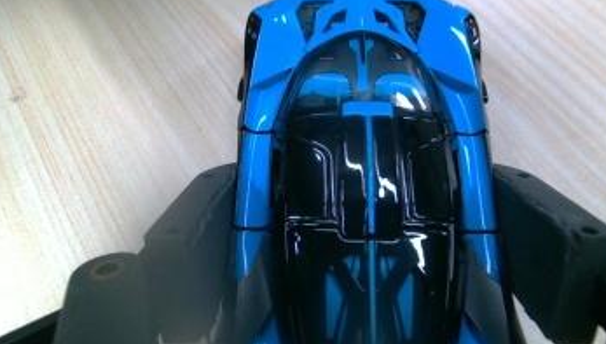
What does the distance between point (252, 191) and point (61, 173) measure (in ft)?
0.275

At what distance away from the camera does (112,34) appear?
149 millimetres

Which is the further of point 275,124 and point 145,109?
point 145,109

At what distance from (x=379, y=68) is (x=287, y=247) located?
0.142 feet

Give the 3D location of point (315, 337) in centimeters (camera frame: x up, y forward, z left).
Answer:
(-3.0, 7.0, -0.2)

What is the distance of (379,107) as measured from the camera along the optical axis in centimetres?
7.9

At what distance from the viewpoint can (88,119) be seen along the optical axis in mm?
136

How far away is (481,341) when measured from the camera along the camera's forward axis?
0.067 m

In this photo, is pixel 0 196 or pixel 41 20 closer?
pixel 0 196

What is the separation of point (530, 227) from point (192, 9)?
0.456 feet

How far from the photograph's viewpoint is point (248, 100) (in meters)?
0.088

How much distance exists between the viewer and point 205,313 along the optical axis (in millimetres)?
73

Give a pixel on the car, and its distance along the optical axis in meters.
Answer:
(367, 158), 0.075 meters

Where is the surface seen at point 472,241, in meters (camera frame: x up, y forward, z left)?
(-0.014, 0.074, -0.034)

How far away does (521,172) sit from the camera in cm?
8.1

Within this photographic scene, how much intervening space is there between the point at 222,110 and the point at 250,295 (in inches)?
2.99

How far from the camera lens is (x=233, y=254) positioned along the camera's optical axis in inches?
3.09

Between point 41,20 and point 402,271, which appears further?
point 41,20
